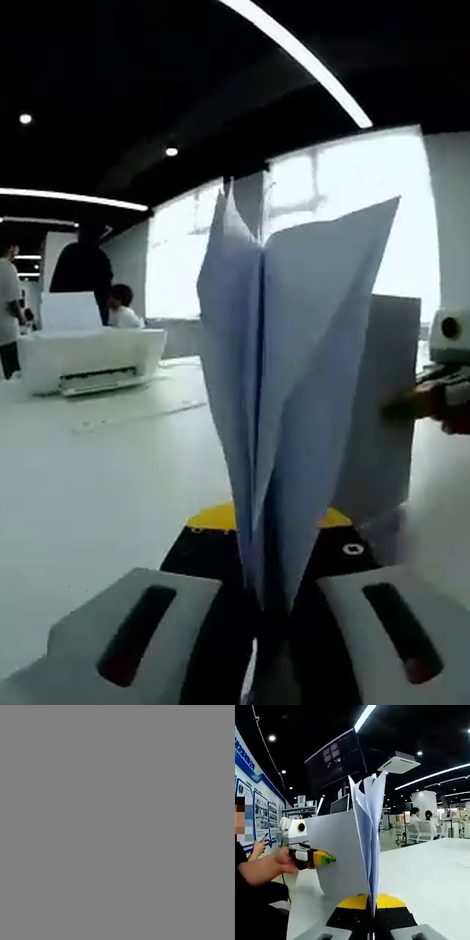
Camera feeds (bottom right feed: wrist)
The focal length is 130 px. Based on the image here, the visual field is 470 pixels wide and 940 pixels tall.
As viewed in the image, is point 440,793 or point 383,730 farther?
point 440,793

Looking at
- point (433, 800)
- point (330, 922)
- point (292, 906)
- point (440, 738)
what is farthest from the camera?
point (433, 800)

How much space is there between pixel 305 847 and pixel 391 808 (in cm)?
535.2

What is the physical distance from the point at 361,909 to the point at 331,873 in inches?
8.43

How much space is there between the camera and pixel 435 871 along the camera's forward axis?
357 millimetres

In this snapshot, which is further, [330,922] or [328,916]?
[328,916]

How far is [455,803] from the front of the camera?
16.211 ft

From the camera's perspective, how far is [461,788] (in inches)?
178.80

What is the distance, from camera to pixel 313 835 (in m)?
0.29

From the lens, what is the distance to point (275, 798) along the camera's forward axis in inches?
156.31

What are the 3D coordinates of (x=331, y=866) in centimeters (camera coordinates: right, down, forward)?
(-4.9, 9.7, 27.2)

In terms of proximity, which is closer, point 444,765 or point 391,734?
point 391,734

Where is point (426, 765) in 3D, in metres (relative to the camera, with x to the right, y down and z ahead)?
(2.328, -1.978, 3.451)

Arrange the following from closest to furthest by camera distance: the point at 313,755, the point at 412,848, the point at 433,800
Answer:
the point at 412,848, the point at 313,755, the point at 433,800

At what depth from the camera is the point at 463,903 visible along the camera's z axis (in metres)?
0.15

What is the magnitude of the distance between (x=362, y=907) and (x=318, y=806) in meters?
5.82

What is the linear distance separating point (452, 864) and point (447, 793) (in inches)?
259.16

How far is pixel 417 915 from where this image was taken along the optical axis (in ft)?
0.57

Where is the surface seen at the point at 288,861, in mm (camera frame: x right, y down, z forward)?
(-178, 99, 315)

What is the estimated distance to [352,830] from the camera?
231 mm

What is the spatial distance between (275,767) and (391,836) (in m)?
5.02

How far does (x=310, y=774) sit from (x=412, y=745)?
2875 millimetres

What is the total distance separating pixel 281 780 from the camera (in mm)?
4014
